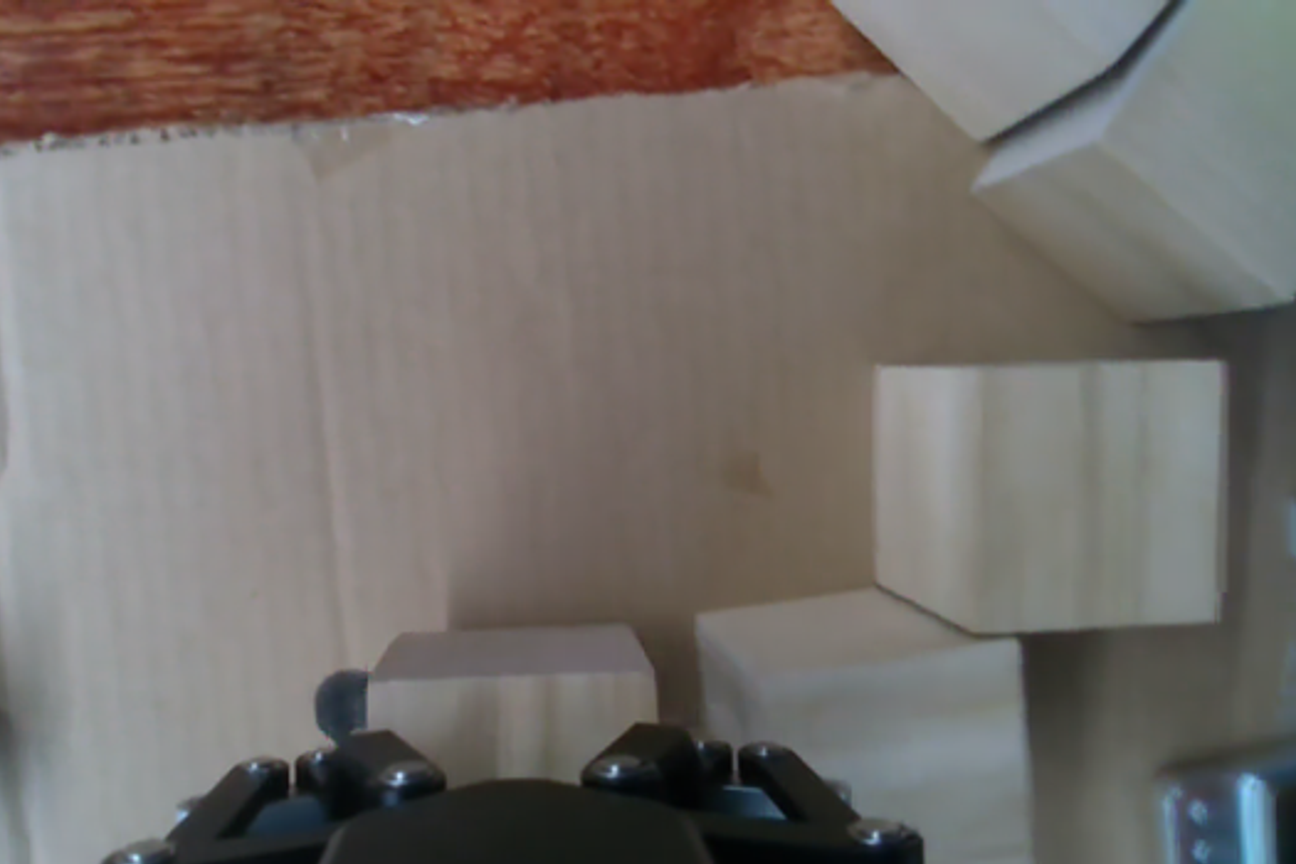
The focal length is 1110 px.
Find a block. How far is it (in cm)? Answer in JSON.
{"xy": [1050, 460], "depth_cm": 25.1}
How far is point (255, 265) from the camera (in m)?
0.291
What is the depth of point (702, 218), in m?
0.301
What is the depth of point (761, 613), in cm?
30.0
